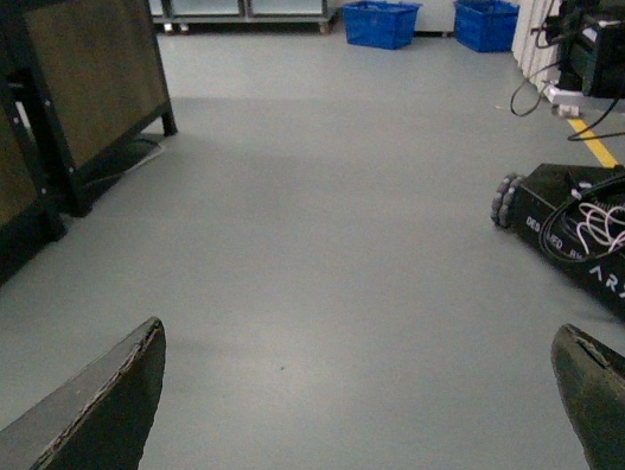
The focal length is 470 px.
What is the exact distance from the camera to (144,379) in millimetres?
88

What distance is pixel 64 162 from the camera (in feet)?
4.07

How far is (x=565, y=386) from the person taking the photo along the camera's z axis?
0.308ft

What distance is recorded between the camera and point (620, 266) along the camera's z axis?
83.2 centimetres

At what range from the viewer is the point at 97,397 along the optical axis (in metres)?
0.07

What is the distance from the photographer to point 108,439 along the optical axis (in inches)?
3.04

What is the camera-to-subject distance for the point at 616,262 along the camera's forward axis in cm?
84.1

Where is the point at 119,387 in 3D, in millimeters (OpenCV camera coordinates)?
(-32, 25, 79)

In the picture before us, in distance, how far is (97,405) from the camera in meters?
0.07

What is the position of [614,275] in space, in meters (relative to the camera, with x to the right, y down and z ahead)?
(0.552, 0.075, 0.847)

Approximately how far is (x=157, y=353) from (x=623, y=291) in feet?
3.12

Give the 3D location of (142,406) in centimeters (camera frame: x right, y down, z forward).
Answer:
(-3.2, 3.2, 8.8)

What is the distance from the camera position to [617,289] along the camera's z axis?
0.84 metres
